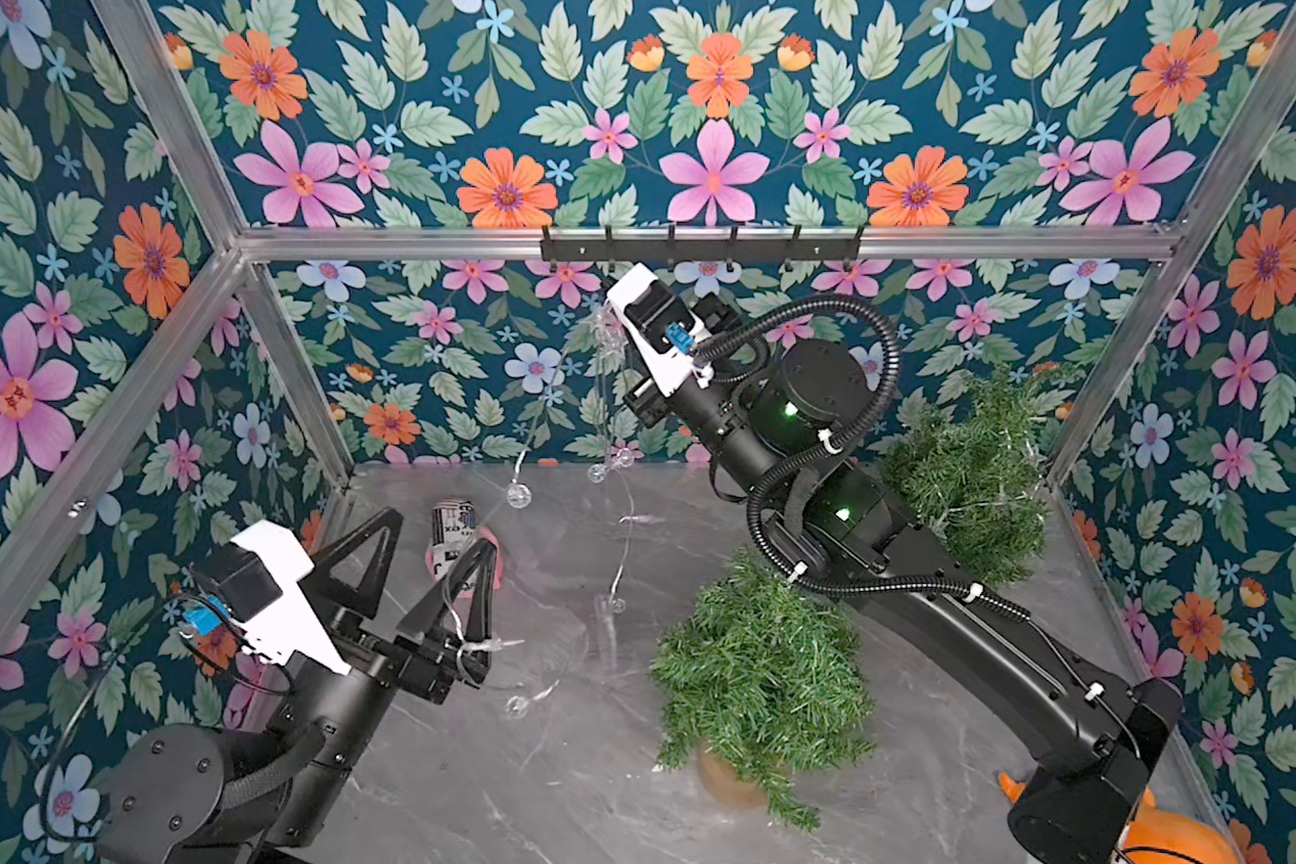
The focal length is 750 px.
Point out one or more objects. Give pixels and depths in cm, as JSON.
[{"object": "black hook rail", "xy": [608, 252], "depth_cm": 93.3}]
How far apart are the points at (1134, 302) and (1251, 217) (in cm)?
17.1
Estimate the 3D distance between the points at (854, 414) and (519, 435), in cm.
83.7
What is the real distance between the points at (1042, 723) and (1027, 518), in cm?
43.1
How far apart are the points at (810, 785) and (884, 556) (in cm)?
48.8
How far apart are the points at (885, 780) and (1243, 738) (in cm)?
42.7
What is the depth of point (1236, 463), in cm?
89.0
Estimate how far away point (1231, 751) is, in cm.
90.8
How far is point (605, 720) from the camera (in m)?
0.95
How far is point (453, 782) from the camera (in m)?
0.90
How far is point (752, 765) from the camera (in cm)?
75.5
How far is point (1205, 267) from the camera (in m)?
0.94
